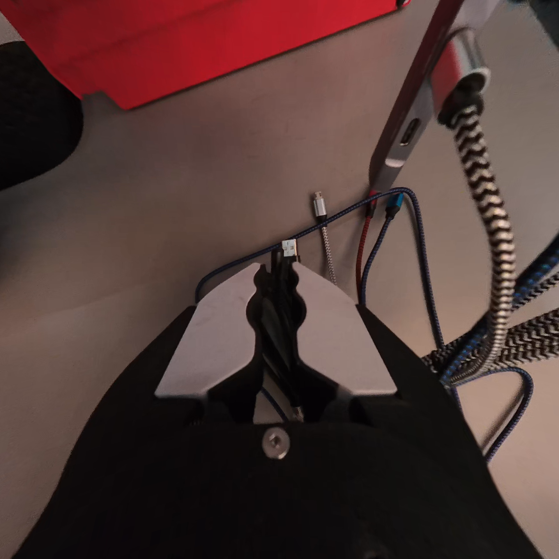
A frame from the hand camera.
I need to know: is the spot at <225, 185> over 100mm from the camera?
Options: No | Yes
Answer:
Yes
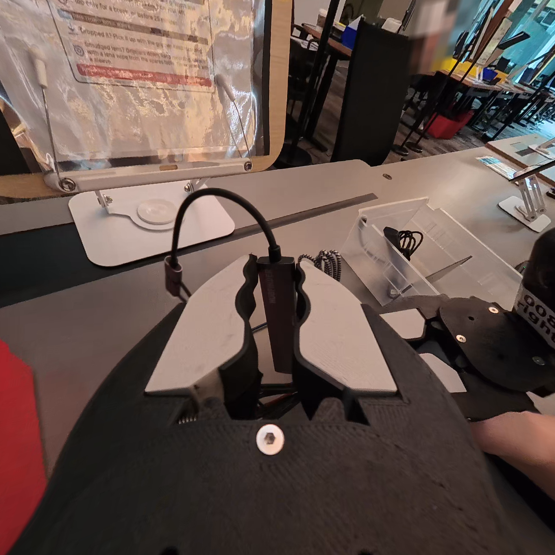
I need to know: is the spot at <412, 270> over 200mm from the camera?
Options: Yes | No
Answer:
Yes
